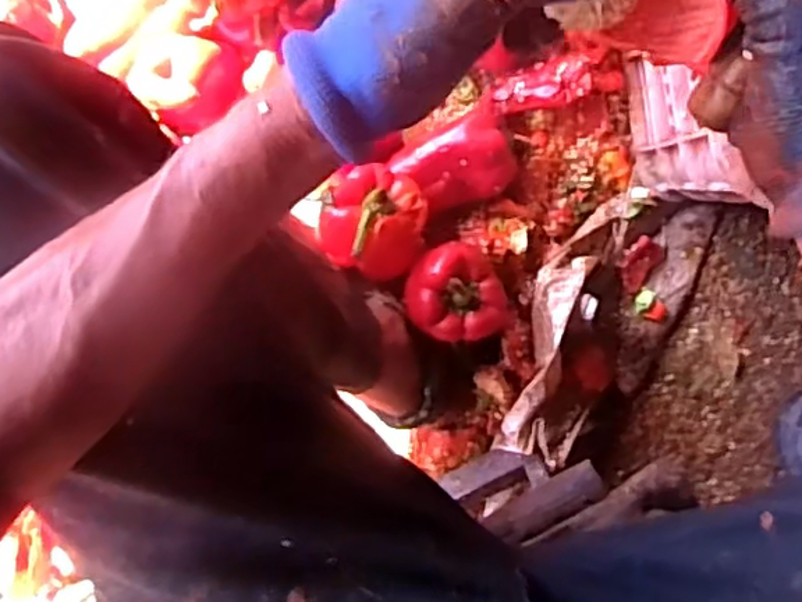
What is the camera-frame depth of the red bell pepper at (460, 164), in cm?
75.5
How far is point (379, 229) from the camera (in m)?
0.655
